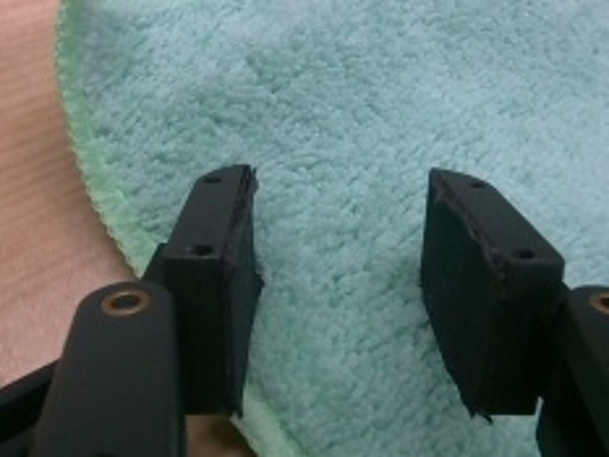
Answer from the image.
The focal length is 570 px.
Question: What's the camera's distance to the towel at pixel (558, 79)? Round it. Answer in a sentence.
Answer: It's about 6 inches away.

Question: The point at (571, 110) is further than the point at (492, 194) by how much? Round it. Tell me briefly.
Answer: Around 2 inches, I think.

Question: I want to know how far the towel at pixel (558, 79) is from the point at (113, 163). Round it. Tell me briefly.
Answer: About 5 inches apart.

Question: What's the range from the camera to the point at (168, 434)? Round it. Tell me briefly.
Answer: About 2 inches.

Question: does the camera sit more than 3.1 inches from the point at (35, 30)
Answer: yes

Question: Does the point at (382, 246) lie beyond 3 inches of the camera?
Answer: yes

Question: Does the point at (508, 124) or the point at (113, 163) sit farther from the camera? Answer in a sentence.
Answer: The more distant is the point at (508, 124).

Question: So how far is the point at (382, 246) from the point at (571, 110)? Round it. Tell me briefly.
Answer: 3 inches

